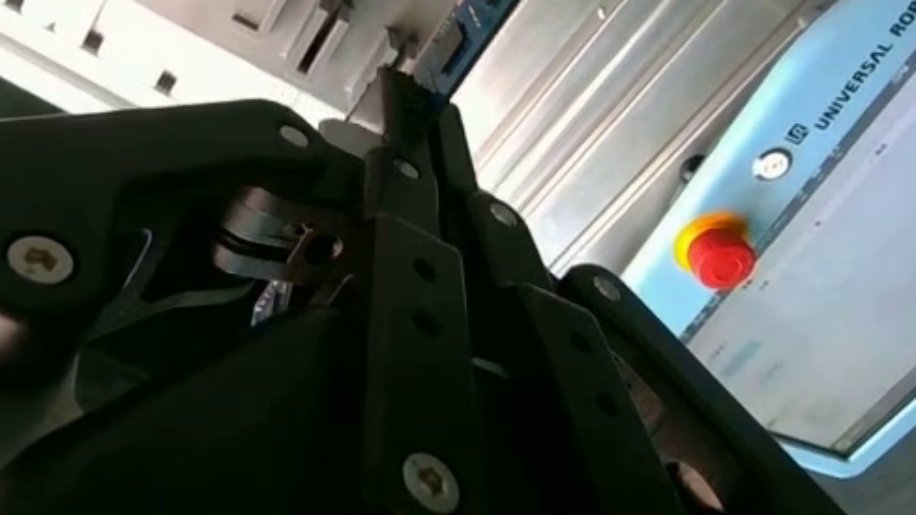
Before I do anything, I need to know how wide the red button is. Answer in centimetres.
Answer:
2.8
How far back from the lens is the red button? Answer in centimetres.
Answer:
34.8
